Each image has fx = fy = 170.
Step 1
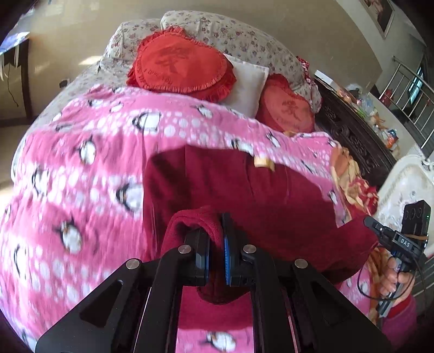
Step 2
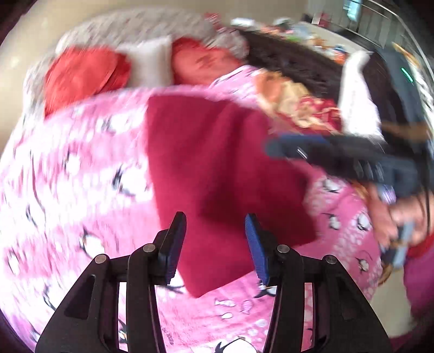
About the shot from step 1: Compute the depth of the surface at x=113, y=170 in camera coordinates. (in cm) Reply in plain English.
From where the picture was taken, the surface at x=113, y=170 is about 21.2 cm away.

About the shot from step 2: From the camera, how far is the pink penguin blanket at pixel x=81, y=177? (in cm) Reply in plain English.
The distance from the camera to the pink penguin blanket at pixel x=81, y=177 is 19.4 cm.

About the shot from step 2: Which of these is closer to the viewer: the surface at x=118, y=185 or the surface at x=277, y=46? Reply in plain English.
Of the surface at x=118, y=185 and the surface at x=277, y=46, nearest the camera position is the surface at x=118, y=185.

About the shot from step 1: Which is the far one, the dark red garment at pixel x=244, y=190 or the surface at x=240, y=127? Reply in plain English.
Depth comparison of the dark red garment at pixel x=244, y=190 and the surface at x=240, y=127: the farther is the surface at x=240, y=127.

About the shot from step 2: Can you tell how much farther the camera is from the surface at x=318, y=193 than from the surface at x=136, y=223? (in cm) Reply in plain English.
The extra depth of the surface at x=318, y=193 over the surface at x=136, y=223 is 11.4 cm.

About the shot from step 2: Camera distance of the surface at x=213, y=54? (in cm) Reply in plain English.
The surface at x=213, y=54 lies at roughly 70.6 cm from the camera.

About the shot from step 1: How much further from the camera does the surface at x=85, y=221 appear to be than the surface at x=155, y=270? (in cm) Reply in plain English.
Depth-wise, the surface at x=85, y=221 exceeds the surface at x=155, y=270 by 10.6 cm.

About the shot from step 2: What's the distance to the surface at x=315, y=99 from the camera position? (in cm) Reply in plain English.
As far as I can tell, the surface at x=315, y=99 is 46.9 cm from the camera.

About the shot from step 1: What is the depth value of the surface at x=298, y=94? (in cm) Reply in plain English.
The surface at x=298, y=94 has a depth from the camera of 83.8 cm.

